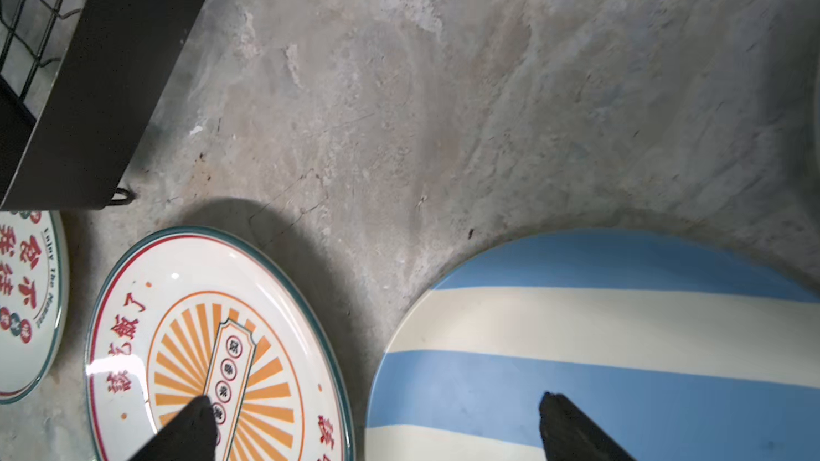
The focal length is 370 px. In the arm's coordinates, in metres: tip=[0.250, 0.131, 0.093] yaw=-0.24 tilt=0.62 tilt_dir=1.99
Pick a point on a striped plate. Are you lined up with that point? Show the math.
Striped plate: at (728, 375)
Going straight down, the gripper lands at: (443, 323)
Error right in the image ≈ 0.100 m
Error up in the image ≈ -0.006 m
Image right, in the arm's axes = (cos(yaw), sin(yaw)) = (cos(-0.24), sin(-0.24)) = (0.971, -0.238)
Image up, in the arm's axes = (-sin(yaw), cos(yaw)) = (0.238, 0.971)
Move = error right × image right + error up × image up = 0.100 × (0.971, -0.238) + (-0.006) × (0.238, 0.971) = (0.096, -0.030) m
Goal = tip + move = (0.250, 0.131) + (0.096, -0.030) = (0.346, 0.101) m
Distance to move = √(0.096² + (-0.030)²) = 0.101 m
Lined up (within 0.02 m)? 0.101 ≥ 0.02, so no
